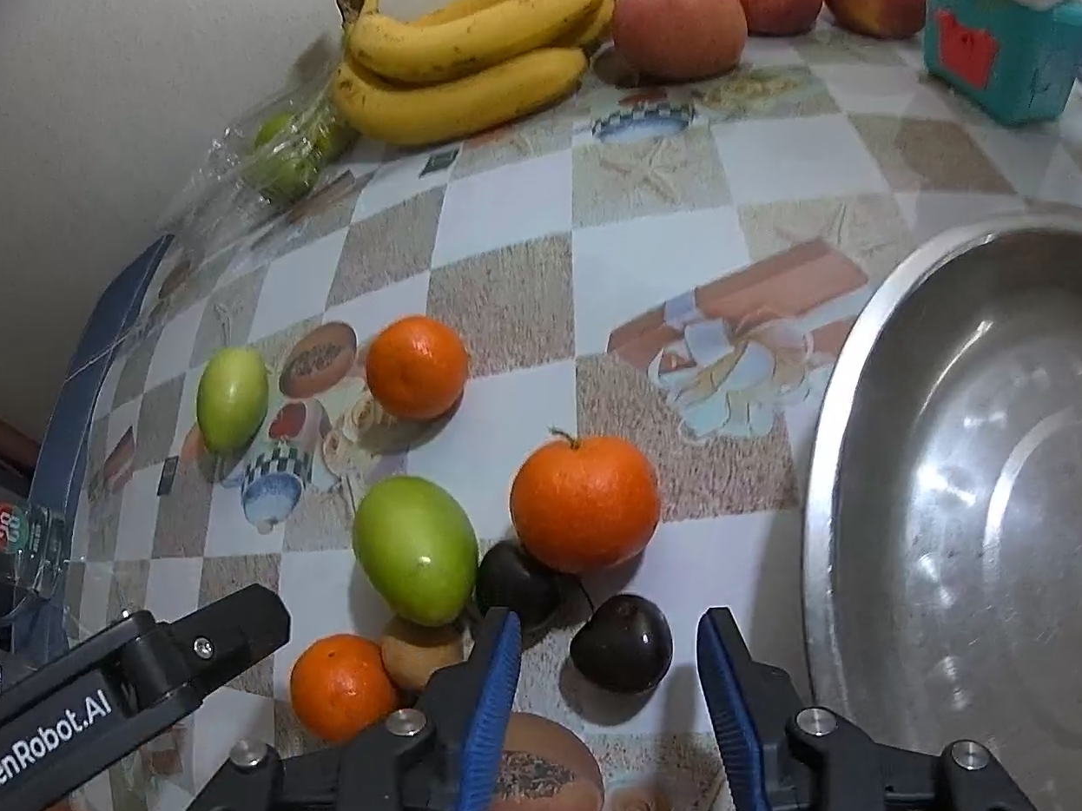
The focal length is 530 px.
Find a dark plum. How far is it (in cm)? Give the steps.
Location: (621, 642)
Endpoints: (595, 686), (659, 608)
Span in the image = sqrt((659 - 595)^2 + (686 - 608)^2) = 101 px
Actual span ≈ 2.7 cm
Distance = focal length * actual span / span in the image = 530 * 2.7 / 101 = 14.2 cm
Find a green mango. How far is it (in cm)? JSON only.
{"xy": [416, 548], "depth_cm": 13.4}
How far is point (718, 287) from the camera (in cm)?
17.6
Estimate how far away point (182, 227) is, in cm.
29.0
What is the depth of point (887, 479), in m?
0.13
